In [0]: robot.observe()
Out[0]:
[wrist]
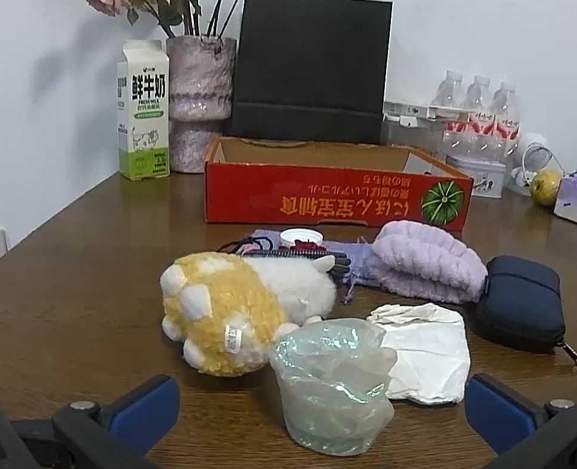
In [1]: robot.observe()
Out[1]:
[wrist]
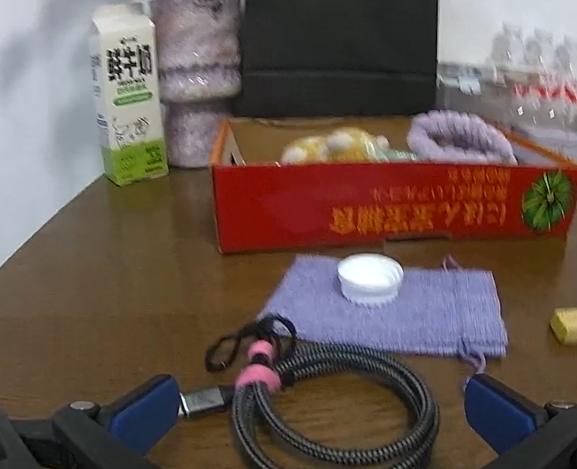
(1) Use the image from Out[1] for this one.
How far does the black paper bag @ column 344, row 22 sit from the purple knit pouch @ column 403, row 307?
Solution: 419 millimeters
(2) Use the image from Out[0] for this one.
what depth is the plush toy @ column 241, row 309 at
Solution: 221 millimeters
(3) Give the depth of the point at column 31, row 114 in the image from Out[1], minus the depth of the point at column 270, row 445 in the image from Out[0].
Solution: 469 millimeters
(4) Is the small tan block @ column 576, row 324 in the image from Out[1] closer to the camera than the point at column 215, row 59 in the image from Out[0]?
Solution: yes
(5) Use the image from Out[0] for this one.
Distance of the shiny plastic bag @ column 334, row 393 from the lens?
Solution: 187 millimeters
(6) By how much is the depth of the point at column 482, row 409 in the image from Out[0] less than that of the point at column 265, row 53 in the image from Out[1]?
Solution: 435 millimeters
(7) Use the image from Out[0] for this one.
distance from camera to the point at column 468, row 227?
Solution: 574 millimeters
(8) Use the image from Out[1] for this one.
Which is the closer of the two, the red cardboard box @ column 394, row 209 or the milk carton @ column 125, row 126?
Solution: the red cardboard box
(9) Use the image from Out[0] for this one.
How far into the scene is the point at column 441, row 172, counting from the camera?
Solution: 622 millimeters
